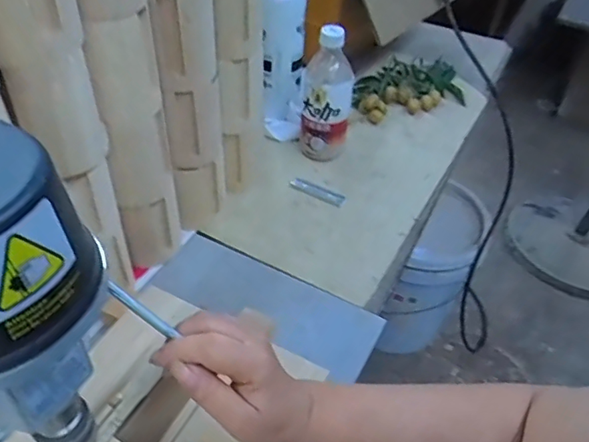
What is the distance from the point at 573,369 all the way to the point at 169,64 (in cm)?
134.7

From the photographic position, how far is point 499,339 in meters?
1.410

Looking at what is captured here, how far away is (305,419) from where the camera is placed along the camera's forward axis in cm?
35.9

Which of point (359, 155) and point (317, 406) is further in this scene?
point (359, 155)

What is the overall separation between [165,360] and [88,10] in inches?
10.51

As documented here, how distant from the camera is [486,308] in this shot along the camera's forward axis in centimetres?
145.8

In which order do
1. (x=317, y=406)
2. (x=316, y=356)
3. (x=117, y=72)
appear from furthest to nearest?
(x=316, y=356), (x=117, y=72), (x=317, y=406)

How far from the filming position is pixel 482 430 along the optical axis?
0.365 metres

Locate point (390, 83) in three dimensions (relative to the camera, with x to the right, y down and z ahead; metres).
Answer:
(0.160, -0.230, 0.872)

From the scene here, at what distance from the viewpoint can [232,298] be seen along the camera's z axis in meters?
0.592

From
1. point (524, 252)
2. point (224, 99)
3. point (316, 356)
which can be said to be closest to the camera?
point (316, 356)

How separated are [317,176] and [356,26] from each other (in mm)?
285

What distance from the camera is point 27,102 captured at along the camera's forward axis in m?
0.378

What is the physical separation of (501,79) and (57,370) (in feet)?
8.395

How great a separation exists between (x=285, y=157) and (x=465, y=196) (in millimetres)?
609

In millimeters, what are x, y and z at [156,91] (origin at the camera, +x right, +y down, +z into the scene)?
(-131, -123, 497)

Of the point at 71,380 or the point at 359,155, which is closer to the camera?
the point at 71,380

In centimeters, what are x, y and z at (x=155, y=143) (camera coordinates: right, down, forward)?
(-14.2, -7.8, 53.2)

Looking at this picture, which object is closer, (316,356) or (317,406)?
(317,406)

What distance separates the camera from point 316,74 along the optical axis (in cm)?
71.5

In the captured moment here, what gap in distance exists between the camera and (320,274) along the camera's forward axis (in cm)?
61.4

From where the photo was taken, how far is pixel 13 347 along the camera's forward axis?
19.4 cm

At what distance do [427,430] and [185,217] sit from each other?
37.6cm
